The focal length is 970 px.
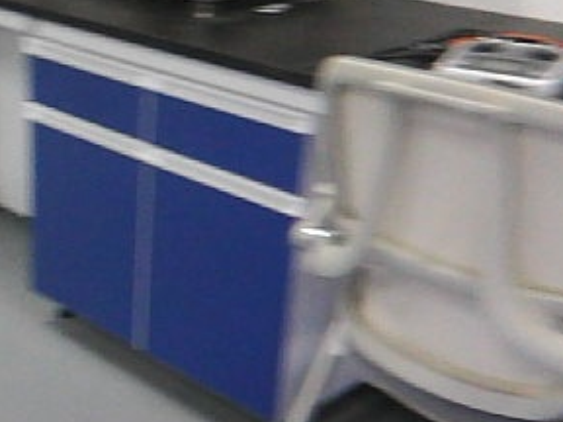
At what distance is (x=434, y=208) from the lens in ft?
3.986

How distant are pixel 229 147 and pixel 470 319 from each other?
0.607 metres

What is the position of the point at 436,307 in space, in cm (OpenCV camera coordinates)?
(20.0, 12.7, 128.4)

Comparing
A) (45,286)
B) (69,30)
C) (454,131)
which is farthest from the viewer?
(45,286)

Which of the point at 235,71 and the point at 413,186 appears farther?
the point at 235,71

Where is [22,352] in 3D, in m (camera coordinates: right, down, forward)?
(-0.582, 0.319, 2.125)

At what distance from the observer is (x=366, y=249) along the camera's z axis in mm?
1301

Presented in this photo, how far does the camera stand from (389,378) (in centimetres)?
138.8

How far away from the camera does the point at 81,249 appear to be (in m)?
2.060

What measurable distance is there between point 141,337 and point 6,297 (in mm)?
542

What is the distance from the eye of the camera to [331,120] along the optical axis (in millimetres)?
1294

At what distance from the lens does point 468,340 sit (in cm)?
126.6

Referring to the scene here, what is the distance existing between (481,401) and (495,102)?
399 mm

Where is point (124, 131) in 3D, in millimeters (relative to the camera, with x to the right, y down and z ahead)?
(-305, -155, 1871)

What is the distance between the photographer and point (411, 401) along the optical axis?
137.4 cm

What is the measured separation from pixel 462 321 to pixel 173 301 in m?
0.777

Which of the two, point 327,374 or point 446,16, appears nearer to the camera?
point 327,374

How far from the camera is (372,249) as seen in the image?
1295mm

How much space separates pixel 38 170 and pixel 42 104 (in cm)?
15.4

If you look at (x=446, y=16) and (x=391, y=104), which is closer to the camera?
(x=391, y=104)

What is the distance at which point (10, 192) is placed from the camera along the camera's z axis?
110.72 inches

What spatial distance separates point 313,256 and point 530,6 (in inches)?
36.38

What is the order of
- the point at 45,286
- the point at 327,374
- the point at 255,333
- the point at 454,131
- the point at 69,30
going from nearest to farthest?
the point at 454,131, the point at 327,374, the point at 255,333, the point at 69,30, the point at 45,286
